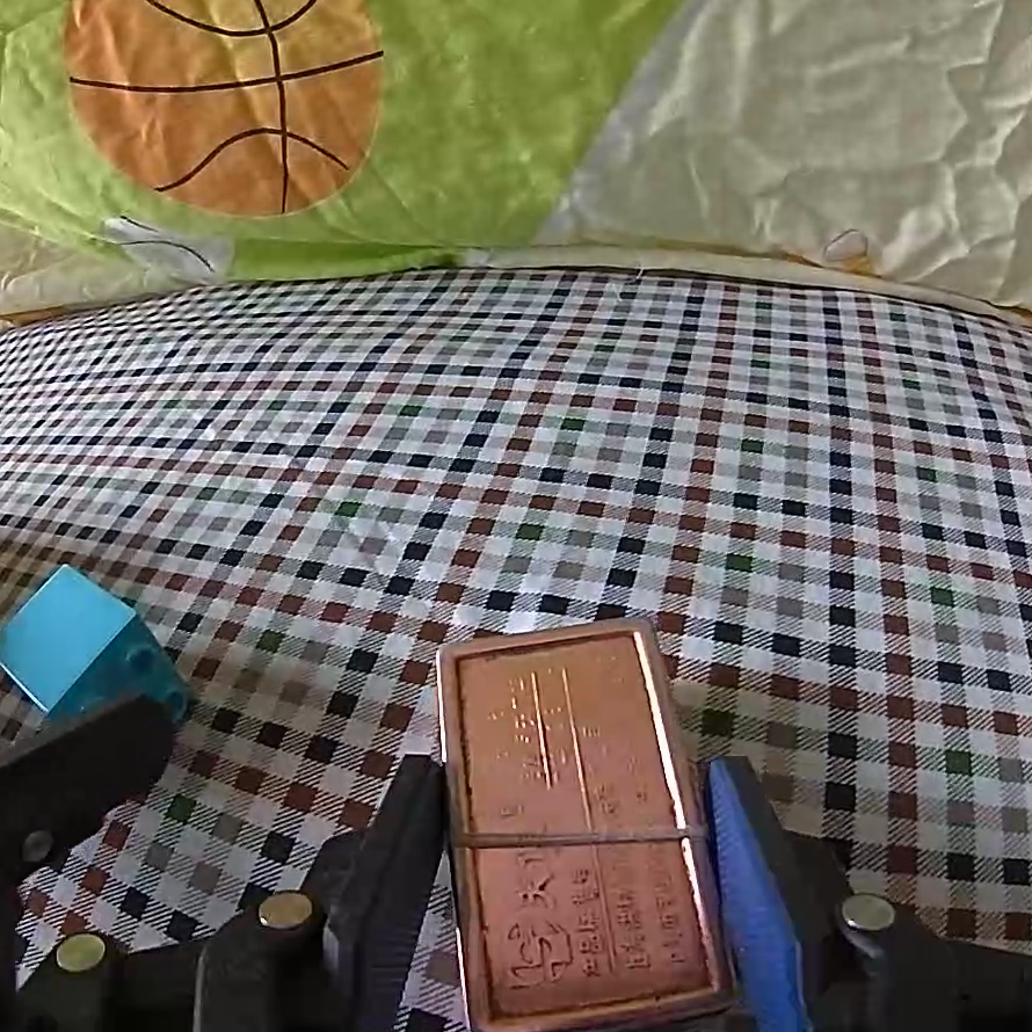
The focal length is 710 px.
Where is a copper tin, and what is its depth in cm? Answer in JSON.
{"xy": [559, 731], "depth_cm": 12.0}
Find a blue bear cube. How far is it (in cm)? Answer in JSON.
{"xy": [75, 647], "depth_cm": 12.6}
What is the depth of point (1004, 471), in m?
0.191
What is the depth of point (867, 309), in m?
0.254
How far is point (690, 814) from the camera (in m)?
0.110
